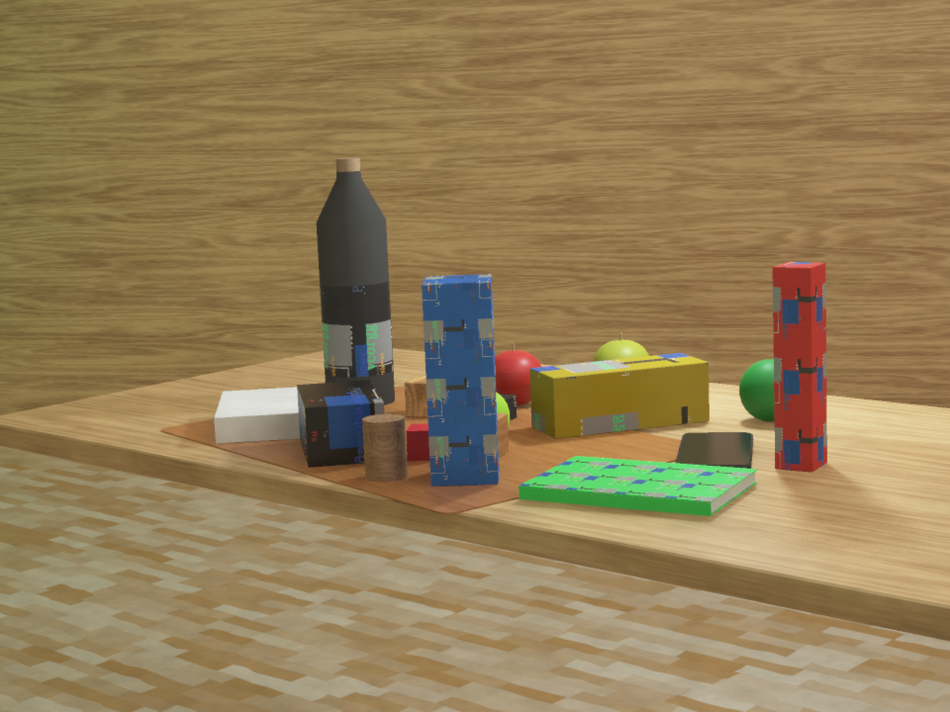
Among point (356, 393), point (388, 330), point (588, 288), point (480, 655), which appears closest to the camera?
point (356, 393)

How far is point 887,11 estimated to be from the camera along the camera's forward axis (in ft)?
15.649

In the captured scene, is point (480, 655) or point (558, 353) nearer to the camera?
point (480, 655)

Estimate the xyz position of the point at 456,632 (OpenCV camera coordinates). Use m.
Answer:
(-0.036, 0.550, 3.406)

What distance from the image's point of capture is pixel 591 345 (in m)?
5.128

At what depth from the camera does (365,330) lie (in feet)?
7.015

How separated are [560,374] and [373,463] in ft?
0.930

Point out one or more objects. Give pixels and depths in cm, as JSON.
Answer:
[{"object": "bottle", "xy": [354, 284], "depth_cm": 212.7}, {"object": "cylinder", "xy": [385, 448], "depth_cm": 175.1}]

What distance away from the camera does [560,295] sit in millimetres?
5123

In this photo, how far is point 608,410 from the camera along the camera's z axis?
1.943 meters

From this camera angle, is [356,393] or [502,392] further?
[502,392]

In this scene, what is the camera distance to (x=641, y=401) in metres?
1.955

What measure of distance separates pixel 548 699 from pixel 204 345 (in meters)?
2.669

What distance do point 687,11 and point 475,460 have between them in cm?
341.0

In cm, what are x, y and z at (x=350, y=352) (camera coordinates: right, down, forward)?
(-15.5, -0.4, 214.1)

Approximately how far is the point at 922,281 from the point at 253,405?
3242mm

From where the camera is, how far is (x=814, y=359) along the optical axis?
67.61 inches

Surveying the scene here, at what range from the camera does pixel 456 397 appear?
1.712 m
